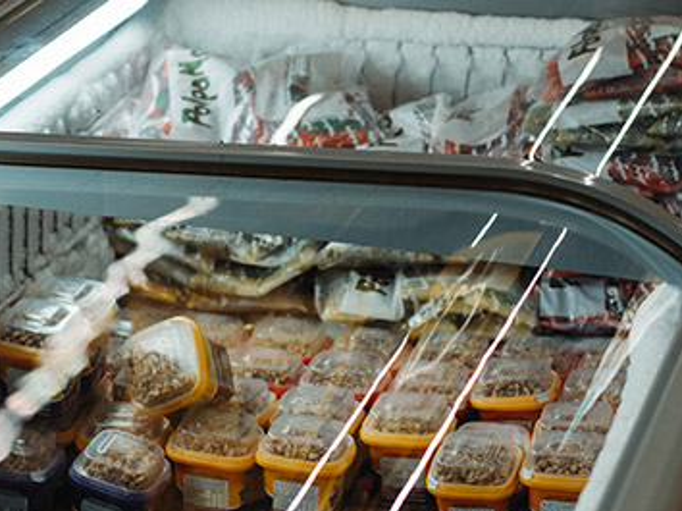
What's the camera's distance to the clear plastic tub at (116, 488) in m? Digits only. 1.68
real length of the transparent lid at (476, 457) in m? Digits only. 0.09
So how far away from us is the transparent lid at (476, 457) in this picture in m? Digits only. 1.69
